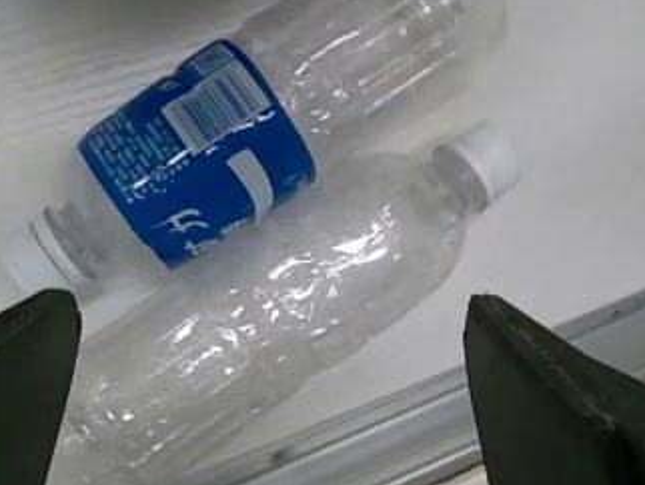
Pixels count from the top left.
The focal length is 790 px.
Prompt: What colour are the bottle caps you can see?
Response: White.

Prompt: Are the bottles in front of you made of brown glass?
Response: No, they're clear plastic.

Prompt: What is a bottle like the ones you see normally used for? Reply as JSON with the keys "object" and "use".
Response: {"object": "bottle", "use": "holding drinks"}

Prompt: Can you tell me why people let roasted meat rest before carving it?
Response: Resting helps the meat keep its juices when it's cut.

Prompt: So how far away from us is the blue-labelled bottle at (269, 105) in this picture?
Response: 10.8in

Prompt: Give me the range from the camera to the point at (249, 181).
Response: 10.9in

